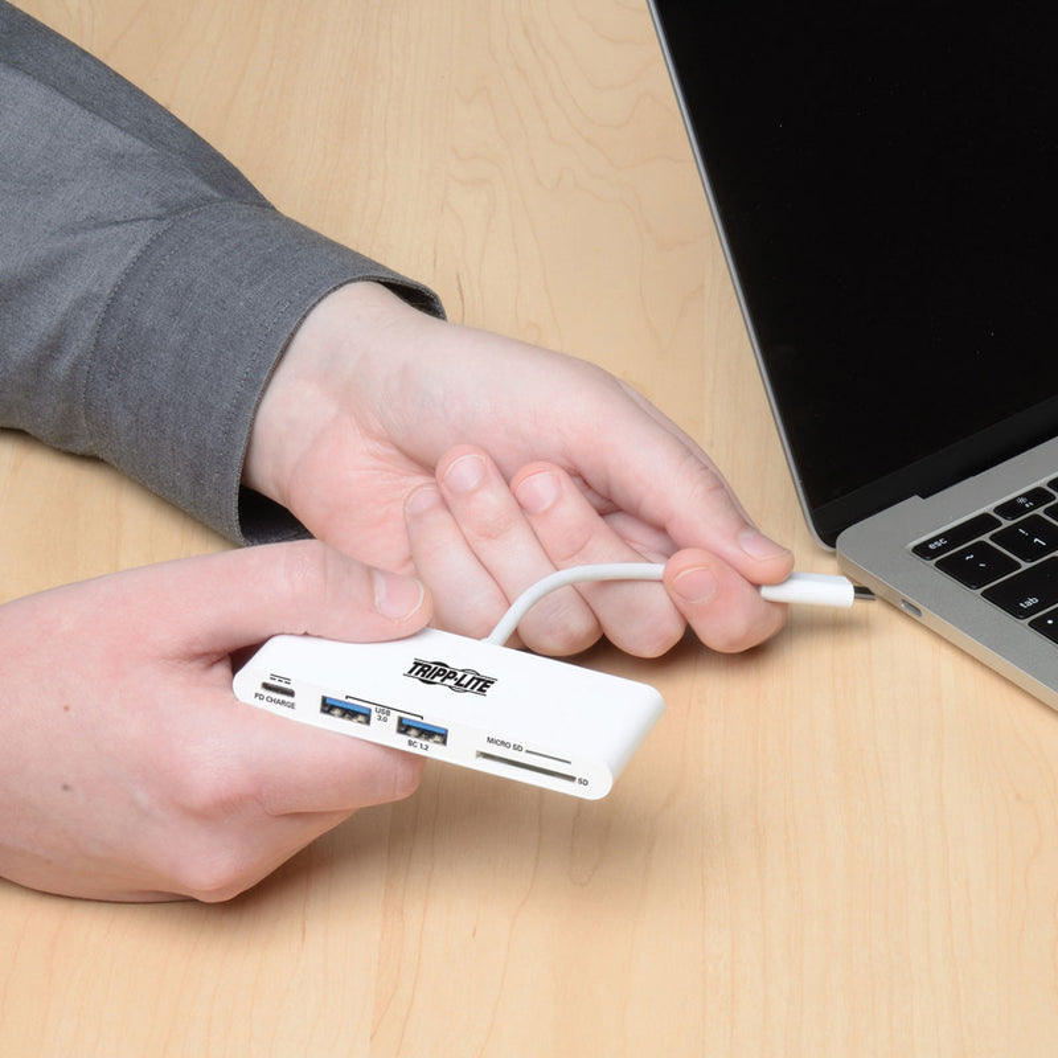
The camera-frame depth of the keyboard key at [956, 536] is 58cm.
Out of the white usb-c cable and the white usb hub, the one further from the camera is the white usb-c cable.
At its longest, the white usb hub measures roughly 9cm.
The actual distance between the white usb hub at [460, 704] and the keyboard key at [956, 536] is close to 17cm.
